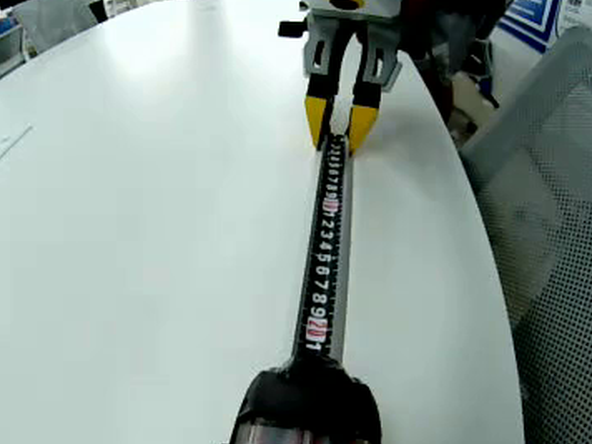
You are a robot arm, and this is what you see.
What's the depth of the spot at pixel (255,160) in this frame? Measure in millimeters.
I'd estimate 313 millimeters.
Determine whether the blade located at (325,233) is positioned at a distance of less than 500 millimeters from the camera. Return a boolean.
true
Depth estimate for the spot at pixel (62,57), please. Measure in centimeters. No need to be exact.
Its depth is about 77 centimeters.
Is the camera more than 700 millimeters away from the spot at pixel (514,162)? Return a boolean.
false
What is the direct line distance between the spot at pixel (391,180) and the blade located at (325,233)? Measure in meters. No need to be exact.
0.10 meters
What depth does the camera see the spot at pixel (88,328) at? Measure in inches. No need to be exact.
I'd say 7 inches.
